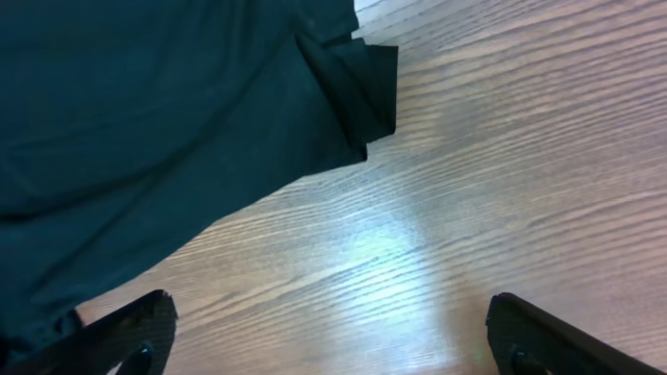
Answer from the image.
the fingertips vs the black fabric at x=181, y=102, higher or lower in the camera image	lower
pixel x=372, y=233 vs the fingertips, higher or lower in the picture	higher
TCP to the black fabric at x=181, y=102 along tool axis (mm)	213
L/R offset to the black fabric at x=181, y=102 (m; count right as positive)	-0.126
